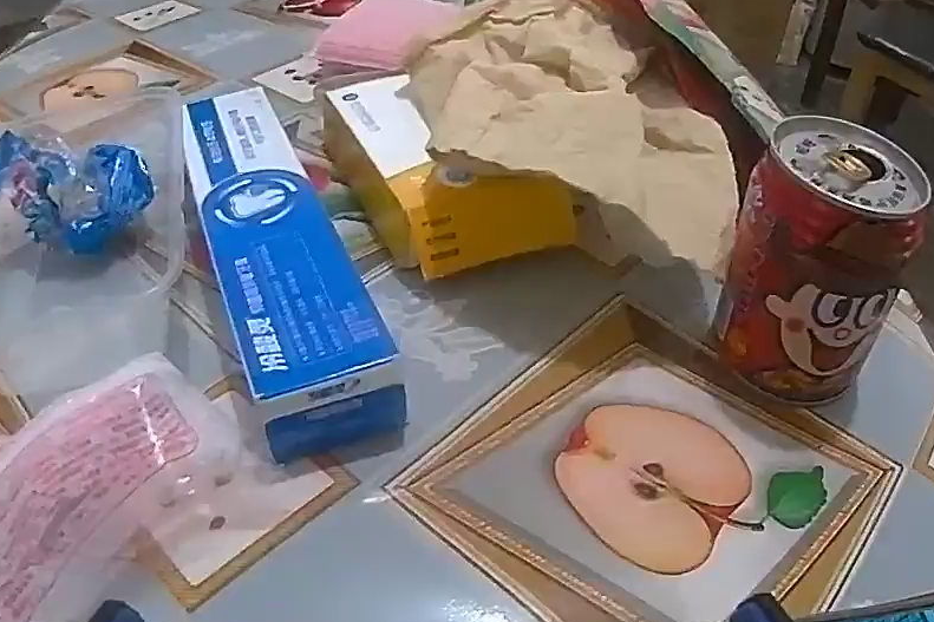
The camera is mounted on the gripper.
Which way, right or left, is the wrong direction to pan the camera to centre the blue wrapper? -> Right.
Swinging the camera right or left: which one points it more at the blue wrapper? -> Left.
